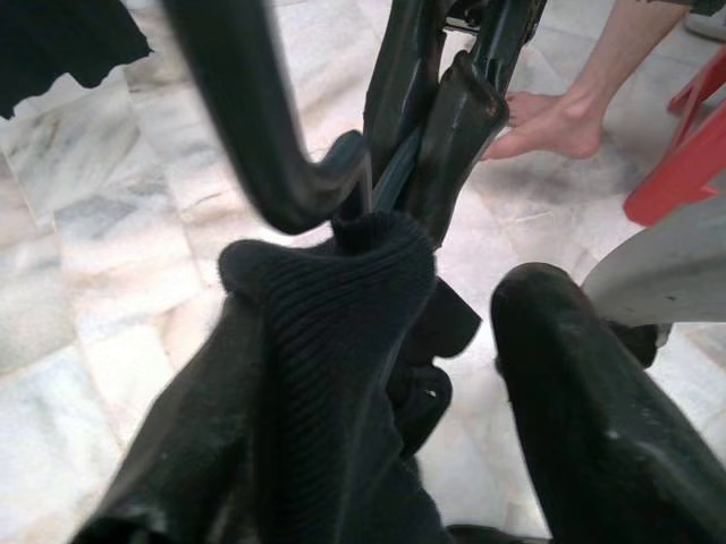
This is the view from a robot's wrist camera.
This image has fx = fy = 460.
| the red seat at (x=681, y=159) distance from the surface at (x=75, y=102) | 1.32 m |
| the red seat at (x=681, y=159) depth | 0.74 m |
| the surface at (x=75, y=102) depth estimate | 1.13 m |
| farthest of the surface at (x=42, y=406) and the surface at (x=602, y=330) | the surface at (x=42, y=406) |
| far object the surface at (x=548, y=52) vs the surface at (x=330, y=298) | the surface at (x=548, y=52) |
| range to the surface at (x=184, y=286) | 0.93 m |
